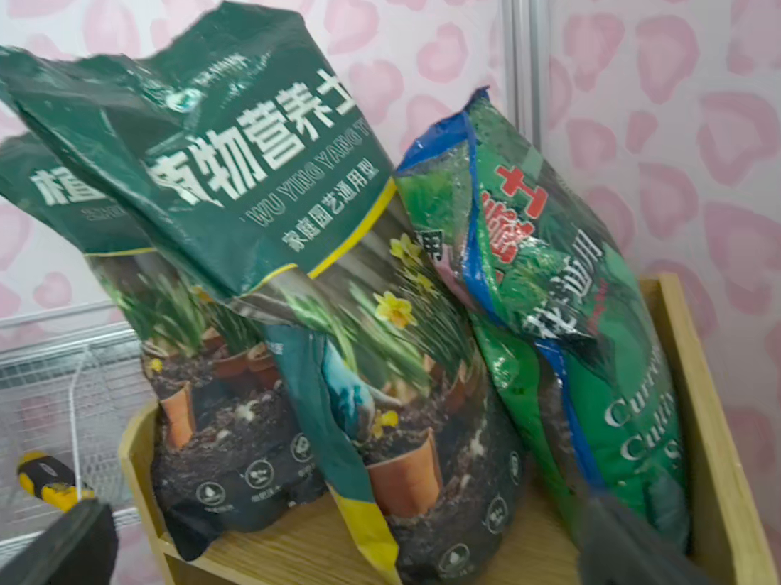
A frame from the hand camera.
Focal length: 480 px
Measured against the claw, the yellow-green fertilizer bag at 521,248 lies right.
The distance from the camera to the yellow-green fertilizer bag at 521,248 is 23.4 centimetres.
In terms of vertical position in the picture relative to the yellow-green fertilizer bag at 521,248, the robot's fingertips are further down.
